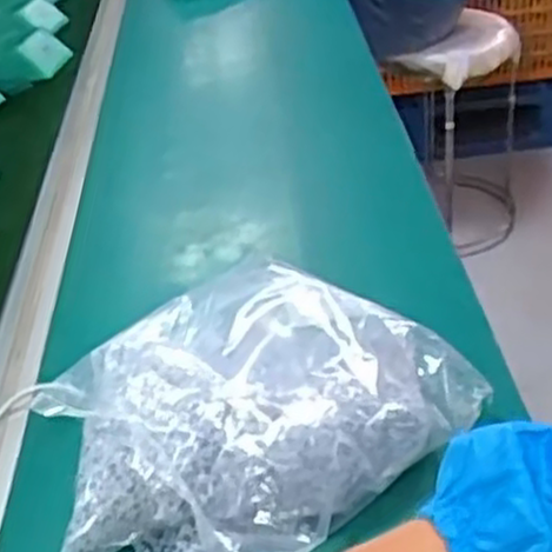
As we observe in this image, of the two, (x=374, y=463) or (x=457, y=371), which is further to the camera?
(x=457, y=371)

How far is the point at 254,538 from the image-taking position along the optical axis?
438 mm

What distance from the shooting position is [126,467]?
46.5 centimetres

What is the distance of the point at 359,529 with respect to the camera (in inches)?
18.25

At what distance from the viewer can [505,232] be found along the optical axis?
80.12 inches

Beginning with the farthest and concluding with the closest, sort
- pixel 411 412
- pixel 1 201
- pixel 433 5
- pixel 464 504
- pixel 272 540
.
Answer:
pixel 433 5 → pixel 1 201 → pixel 411 412 → pixel 272 540 → pixel 464 504

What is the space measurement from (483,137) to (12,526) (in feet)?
6.644

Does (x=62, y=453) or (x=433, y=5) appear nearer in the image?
(x=62, y=453)

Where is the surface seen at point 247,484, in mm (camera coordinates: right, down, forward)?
(-14, 105, 455)

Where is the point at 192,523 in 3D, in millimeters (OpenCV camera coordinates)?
(-42, 125, 456)

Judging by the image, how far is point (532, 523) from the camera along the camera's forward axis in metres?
0.343

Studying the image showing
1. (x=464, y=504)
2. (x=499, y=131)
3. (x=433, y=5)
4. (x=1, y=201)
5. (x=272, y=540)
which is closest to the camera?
(x=464, y=504)

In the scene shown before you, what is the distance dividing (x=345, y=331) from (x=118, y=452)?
0.141 meters

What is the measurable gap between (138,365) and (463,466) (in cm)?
21.3

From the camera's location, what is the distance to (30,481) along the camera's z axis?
1.619 feet

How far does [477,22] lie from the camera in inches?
71.03

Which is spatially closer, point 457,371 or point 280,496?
point 280,496

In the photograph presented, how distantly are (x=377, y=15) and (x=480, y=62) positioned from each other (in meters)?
0.221

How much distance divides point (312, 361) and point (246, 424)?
5.4 centimetres

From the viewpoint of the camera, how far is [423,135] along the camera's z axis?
2302mm

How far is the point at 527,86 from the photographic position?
2287 millimetres

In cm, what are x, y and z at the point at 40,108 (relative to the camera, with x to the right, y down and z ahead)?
(-24.5, -17.4, 95.9)

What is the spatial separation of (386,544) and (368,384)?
12.9 centimetres
